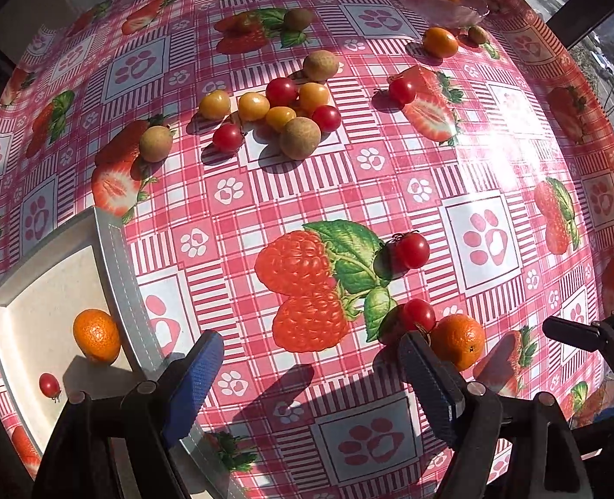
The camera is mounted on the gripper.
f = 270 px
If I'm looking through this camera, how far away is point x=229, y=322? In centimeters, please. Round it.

16 centimeters

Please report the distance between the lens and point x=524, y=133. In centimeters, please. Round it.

19 centimeters

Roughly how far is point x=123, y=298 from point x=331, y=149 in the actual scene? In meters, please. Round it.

0.17 meters

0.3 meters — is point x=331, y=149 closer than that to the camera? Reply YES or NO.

YES

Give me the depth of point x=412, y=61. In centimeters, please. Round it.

19 centimeters

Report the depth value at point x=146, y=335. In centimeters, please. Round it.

14 centimeters

